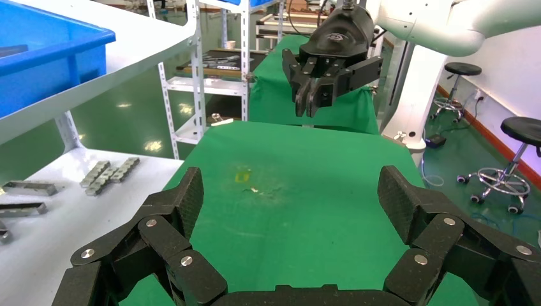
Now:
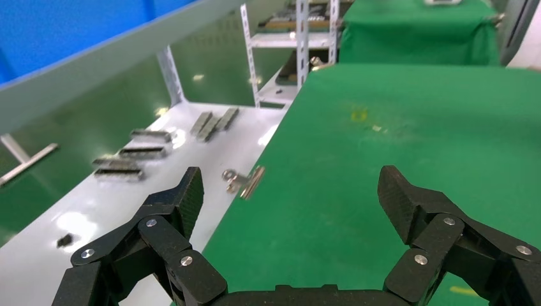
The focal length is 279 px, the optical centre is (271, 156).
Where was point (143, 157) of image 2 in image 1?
[15, 214]
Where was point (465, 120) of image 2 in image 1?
[328, 183]
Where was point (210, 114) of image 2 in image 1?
[107, 164]
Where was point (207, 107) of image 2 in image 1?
[105, 155]
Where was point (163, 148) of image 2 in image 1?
[42, 203]
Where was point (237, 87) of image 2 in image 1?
[159, 120]
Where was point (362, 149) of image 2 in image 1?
[237, 212]
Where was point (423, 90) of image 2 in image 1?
[302, 152]
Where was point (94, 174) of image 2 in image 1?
out of view
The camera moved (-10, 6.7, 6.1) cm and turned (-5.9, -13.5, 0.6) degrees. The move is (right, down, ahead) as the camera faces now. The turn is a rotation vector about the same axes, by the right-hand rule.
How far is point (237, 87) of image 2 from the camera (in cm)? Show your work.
Match in image 1: (159, 120)
Lens distortion: small
With the camera's turn undone = (159, 120) rotated by (5.9, 13.5, -0.6) degrees = (228, 94)
Disparity in x = 228 - 237 = -9 px, too small to triangulate
Depth by eye: about 278.2 cm
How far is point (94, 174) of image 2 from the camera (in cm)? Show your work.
Match in image 1: out of view, so can't triangulate
Depth by eye: about 68.2 cm
